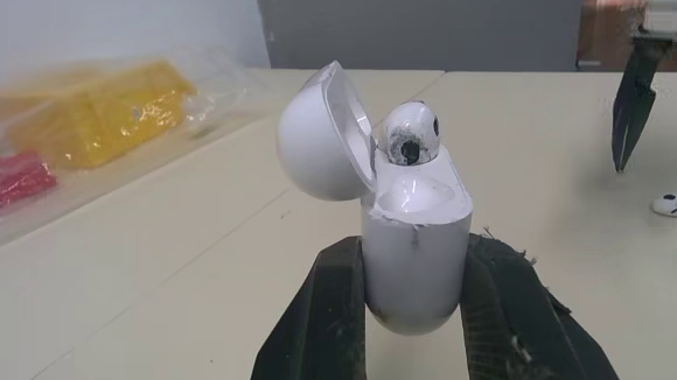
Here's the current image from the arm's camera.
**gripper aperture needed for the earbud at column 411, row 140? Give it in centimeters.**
1 cm

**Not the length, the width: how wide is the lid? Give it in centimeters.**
2 cm

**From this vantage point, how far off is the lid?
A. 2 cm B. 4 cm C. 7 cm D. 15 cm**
C

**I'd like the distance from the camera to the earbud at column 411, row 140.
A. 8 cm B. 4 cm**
A

